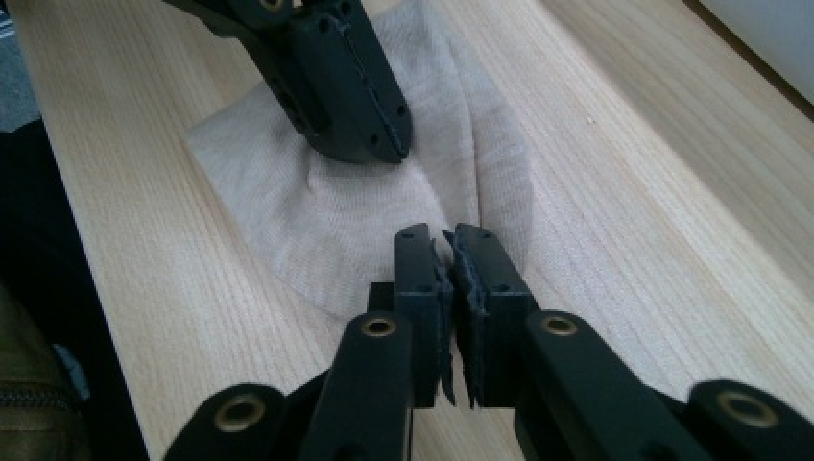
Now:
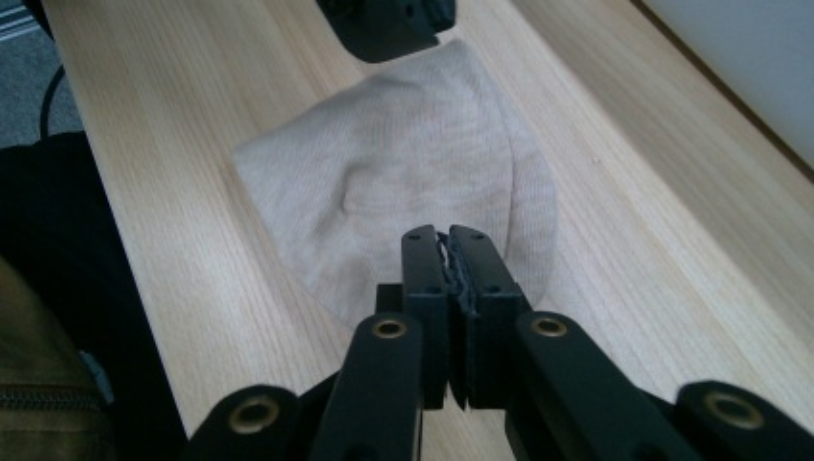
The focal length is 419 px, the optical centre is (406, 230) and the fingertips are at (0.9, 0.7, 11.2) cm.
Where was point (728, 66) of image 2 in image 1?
[738, 13]
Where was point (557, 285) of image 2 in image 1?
[547, 257]
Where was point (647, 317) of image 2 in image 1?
[648, 290]
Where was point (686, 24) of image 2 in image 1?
out of view
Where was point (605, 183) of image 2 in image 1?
[601, 145]
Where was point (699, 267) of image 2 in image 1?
[706, 235]
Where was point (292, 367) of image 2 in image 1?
[255, 350]
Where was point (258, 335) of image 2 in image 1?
[218, 315]
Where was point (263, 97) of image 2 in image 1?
[228, 63]
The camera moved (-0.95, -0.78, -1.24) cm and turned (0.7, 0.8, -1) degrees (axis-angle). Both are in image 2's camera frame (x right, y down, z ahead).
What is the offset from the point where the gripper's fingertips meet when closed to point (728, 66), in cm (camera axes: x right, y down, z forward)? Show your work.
Same point in image 1: (738, 13)
Lens distortion: small
Without the rotation = (738, 13) rotated by (-0.7, -0.8, 1) degrees = (730, 27)
Disparity in y = 27 − 66 = -39 px
Pixels from centre = 27 − 230 = -203 px
Depth = (focal length × move down − pixels from centre × move ahead) / disparity = (419 × (-0.78) − (-203) × (-1.24)) / (-39) = (-326.82 − 251.72) / (-39) = -578.54 / (-39) = 14.8 cm
Right of the camera ≈ 11.5 cm
Down from the camera ≈ -5.9 cm
From the fingertips = (right, down, depth) − fingertips = (11.5, -5.9, 14.8) − (0.9, 0.7, 11.2) = (10.6, -6.6, 3.6) cm
Between the fingers? no
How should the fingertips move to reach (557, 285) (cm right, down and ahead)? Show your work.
Same point in image 1: (547, 257)
Lens distortion: small
Without the rotation = (547, 257) rotated by (-0.7, -0.8, 1) degrees = (540, 264)
Disparity in y = 264 − 285 = -21 px
Pixels from centre = 264 − 230 = 34 px
Depth = (focal length × move down − pixels from centre × move ahead) / disparity = (419 × (-0.78) − 34 × (-1.24)) / (-21) = (-326.82 − (-42.16)) / (-21) = -284.66 / (-21) = 13.6 cm
Right of the camera = (x − centre x) × depth / focal length = (557 − 406) × 13.6 / 419 = 4.9 cm
Down from the camera = (y − centre y) × depth / focal length = (285 − 230) × 13.6 / 419 = 1.8 cm
From the fingertips = (right, down, depth) − fingertips = (4.9, 1.8, 13.6) − (0.9, 0.7, 11.2) = (4.0, 1.1, 2.4) cm
Between the fingers? no
